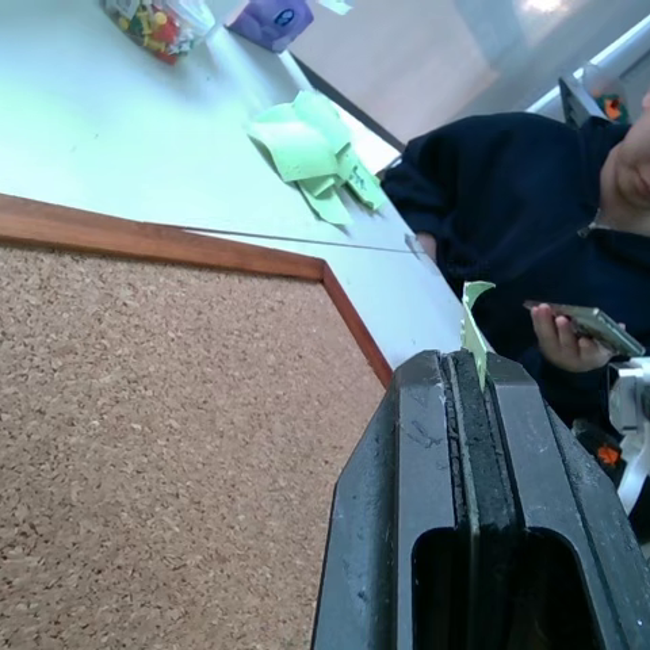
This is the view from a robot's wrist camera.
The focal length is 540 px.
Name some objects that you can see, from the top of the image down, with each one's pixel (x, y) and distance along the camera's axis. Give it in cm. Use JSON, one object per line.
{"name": "green sticky note", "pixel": [313, 109], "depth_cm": 49.0}
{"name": "green sticky note", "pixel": [298, 152], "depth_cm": 42.8}
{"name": "green sticky note", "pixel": [367, 188], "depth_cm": 56.4}
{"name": "green sticky note", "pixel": [328, 205], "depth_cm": 45.4}

